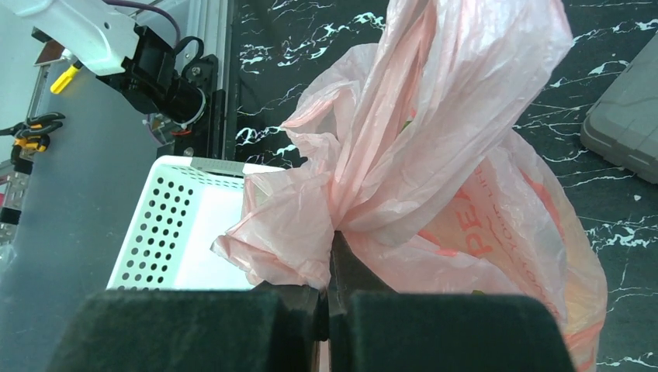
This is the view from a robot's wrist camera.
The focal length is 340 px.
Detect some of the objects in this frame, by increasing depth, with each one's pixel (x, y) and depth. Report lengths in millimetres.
- gray plastic case: [621, 127], 249 mm
- white plastic basket: [185, 204], 451 mm

